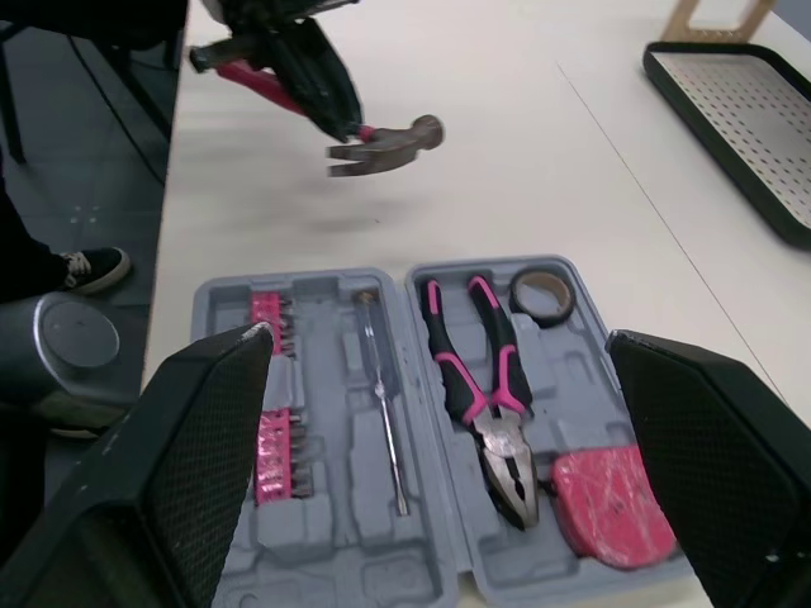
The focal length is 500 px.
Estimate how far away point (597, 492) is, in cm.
25.4
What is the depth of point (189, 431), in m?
0.064
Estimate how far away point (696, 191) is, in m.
0.444
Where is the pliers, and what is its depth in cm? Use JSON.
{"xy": [494, 417], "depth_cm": 28.0}
